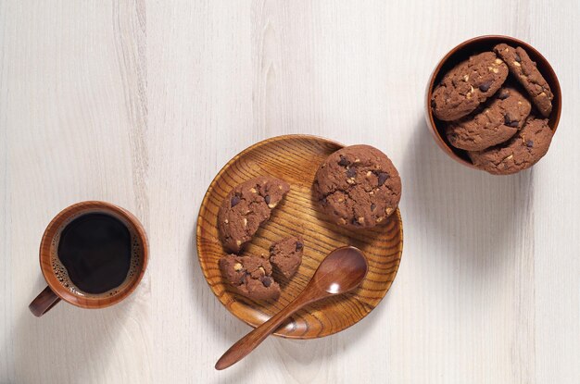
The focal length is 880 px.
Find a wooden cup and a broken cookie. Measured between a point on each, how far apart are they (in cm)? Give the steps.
Wooden cup: pixel (465, 55), depth ≈ 62.2 cm
Broken cookie: pixel (248, 210), depth ≈ 63.2 cm
Gap across the image ≈ 18.8 cm
Depth gap = 63.2 - 62.2 = 1.0 cm
Straight-line distance = √(gap across the image² + depth gap²) = √(18.8² + 1.0²) = 18.8 cm
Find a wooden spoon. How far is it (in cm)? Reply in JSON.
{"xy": [316, 290], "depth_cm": 63.8}
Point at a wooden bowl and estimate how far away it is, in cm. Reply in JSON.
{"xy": [296, 222], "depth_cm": 65.1}
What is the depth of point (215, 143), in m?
0.664
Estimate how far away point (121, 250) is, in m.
0.637
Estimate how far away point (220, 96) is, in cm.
66.3
